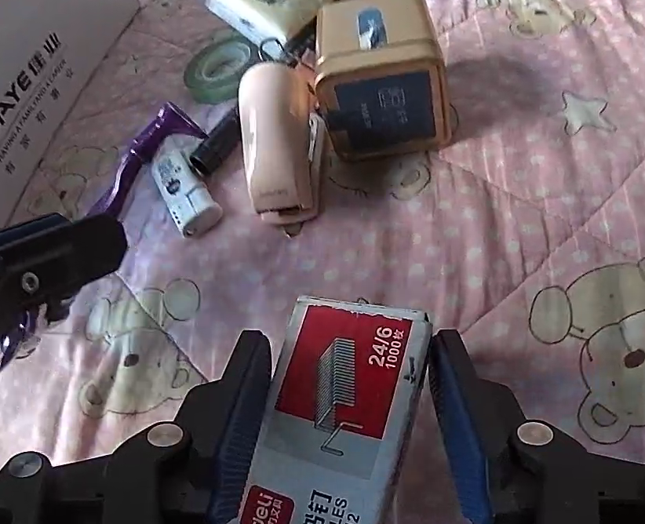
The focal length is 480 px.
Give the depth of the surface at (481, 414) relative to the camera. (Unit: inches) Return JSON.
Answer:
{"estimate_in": 3.4}
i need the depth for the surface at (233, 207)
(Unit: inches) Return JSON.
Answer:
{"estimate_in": 7.9}
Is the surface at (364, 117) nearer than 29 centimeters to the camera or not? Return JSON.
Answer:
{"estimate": true}
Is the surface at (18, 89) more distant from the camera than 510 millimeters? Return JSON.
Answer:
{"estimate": false}
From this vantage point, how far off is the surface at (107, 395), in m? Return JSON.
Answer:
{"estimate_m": 0.169}
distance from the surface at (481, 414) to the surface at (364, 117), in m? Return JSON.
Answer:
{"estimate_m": 0.122}
